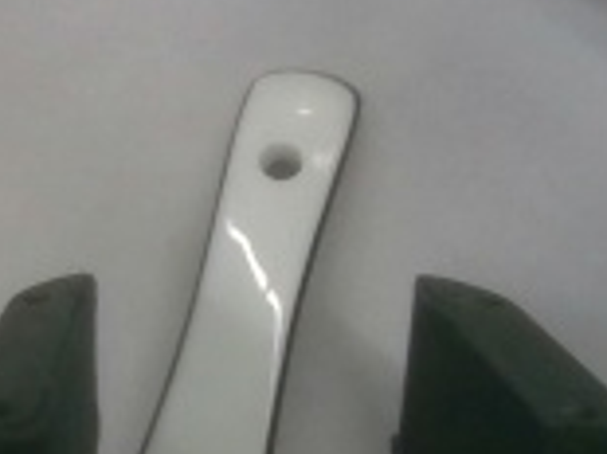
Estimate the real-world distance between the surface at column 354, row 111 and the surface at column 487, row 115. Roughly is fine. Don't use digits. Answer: Two centimetres
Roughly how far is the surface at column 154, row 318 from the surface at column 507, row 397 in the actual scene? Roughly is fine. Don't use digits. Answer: Six centimetres
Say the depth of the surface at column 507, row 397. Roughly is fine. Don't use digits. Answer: Eight centimetres
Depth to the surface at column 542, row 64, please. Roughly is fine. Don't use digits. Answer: Fourteen centimetres
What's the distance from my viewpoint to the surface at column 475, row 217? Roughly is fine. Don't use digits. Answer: Thirteen centimetres
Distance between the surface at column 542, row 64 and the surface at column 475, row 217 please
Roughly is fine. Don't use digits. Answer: Three centimetres
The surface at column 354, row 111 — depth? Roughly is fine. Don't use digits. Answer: Thirteen centimetres
